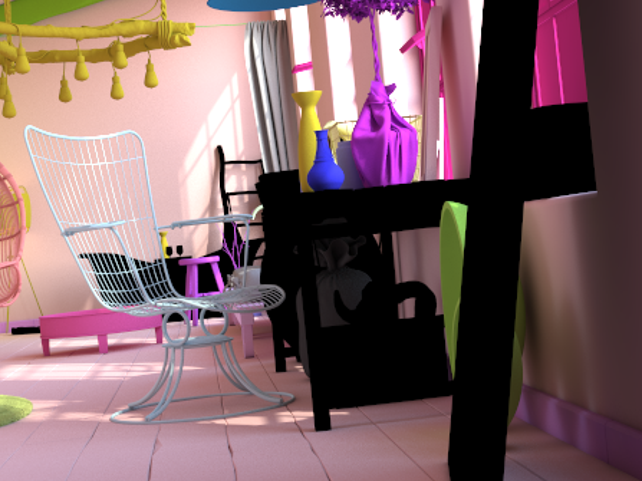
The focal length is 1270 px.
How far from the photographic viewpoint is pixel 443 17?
4906mm

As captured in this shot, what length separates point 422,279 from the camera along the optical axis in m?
5.91

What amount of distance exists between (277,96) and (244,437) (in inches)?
299

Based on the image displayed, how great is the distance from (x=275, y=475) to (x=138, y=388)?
114 inches

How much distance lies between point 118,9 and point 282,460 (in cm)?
1032

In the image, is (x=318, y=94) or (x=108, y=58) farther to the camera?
(x=108, y=58)

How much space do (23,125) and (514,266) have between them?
11586 millimetres

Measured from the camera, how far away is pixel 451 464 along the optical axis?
127 inches

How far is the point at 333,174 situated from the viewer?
447 centimetres

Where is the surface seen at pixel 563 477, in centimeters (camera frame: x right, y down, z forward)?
(61, 59, 319)

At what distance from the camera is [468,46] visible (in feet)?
14.8

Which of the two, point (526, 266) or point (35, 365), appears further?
point (35, 365)

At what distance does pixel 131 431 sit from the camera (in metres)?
4.84

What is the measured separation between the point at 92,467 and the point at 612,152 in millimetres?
1981

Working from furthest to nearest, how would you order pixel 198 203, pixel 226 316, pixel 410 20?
1. pixel 198 203
2. pixel 410 20
3. pixel 226 316

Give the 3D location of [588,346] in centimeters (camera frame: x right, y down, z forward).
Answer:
(73, 29, 346)

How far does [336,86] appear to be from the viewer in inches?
348

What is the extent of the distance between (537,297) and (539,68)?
3.09ft

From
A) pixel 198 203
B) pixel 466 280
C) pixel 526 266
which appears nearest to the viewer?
pixel 466 280

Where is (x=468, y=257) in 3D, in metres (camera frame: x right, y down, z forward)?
(0.38, 0.04, 3.28)

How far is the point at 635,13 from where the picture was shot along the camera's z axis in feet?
9.33

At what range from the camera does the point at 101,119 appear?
1346 centimetres

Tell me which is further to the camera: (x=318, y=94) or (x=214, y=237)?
(x=214, y=237)
